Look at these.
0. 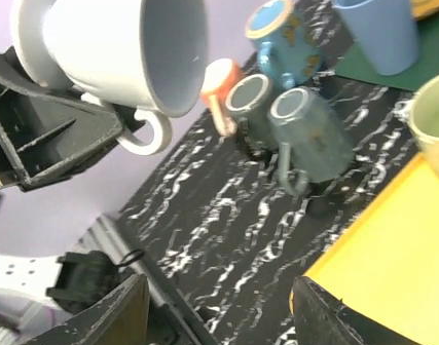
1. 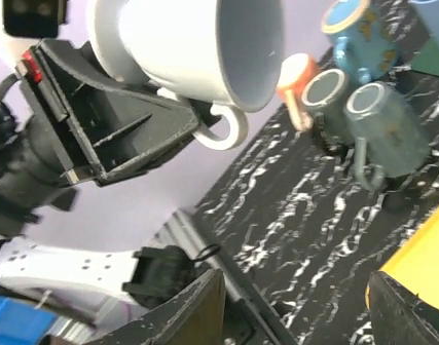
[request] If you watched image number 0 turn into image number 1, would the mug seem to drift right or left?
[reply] Right.
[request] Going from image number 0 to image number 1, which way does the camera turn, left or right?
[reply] Left.
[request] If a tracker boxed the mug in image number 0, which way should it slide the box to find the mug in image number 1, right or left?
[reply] Right.
